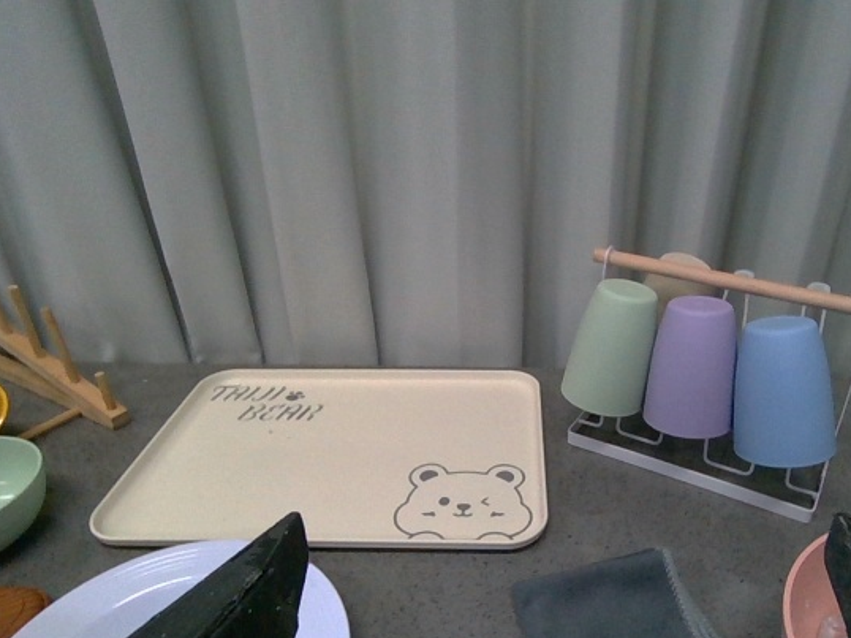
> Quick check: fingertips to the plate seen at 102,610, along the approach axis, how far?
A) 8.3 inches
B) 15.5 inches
A
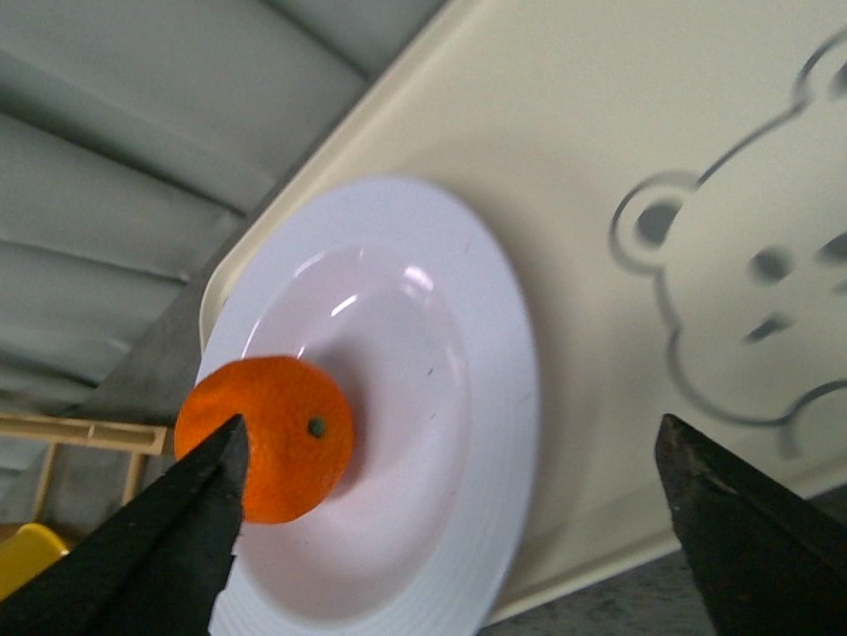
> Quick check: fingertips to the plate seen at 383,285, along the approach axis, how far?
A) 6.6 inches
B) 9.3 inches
A
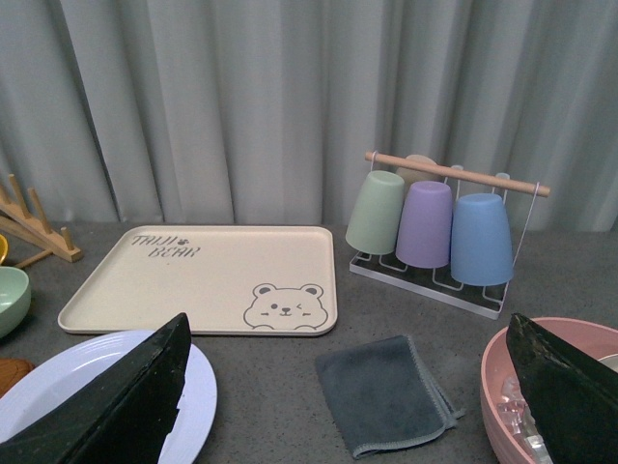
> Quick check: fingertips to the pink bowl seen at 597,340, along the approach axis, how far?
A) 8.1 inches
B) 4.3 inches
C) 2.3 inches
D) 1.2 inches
A
